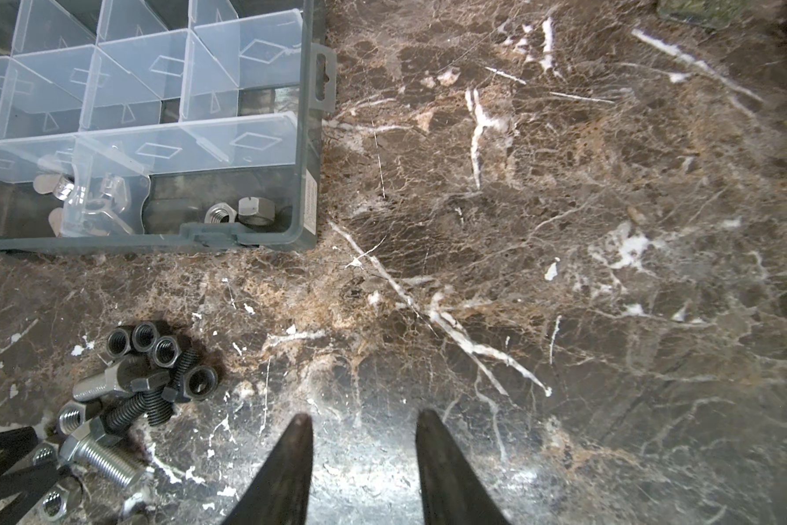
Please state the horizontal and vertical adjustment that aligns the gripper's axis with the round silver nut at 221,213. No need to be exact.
The gripper is lined up with the round silver nut at 221,213 once it moves 10cm left and 2cm up.
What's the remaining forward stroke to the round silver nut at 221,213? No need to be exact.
The forward offset of the round silver nut at 221,213 from the gripper's fingertips along the approach axis is 15cm.
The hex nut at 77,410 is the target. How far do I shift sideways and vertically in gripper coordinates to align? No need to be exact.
The sideways and vertical offset from the gripper's axis to the hex nut at 77,410 is 20cm left and 10cm down.
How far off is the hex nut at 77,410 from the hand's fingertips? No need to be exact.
The hex nut at 77,410 sits 24cm from the gripper's fingertips.
